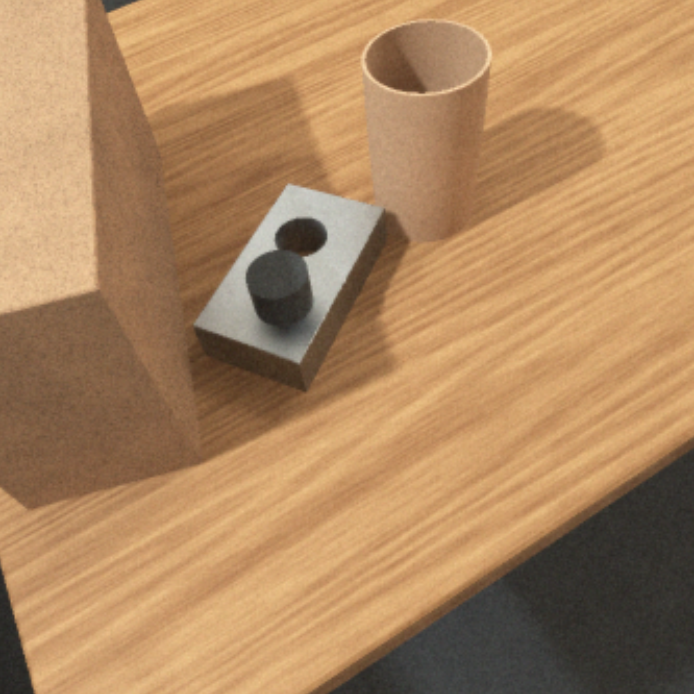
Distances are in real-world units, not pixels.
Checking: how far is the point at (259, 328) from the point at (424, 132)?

around 0.129 m

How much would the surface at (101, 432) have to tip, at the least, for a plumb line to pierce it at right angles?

around 90 deg

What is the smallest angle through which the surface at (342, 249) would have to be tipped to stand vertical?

around 90 deg

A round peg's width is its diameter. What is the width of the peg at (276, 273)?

around 0.032 m

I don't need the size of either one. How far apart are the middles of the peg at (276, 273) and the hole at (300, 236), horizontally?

around 0.046 m

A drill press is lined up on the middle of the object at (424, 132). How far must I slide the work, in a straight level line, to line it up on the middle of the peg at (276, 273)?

around 0.121 m

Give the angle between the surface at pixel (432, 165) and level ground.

around 89 deg

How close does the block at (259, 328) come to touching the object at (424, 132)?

around 0.006 m

